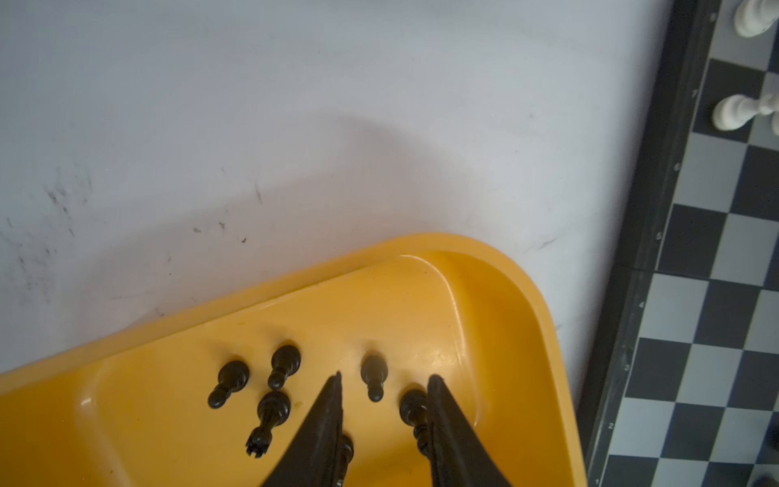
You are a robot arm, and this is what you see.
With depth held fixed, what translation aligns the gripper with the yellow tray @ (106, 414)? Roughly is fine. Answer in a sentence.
I'd say 0.15 metres to the left and 0.06 metres down.

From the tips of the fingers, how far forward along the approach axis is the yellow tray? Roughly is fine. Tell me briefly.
Roughly 0.03 metres.

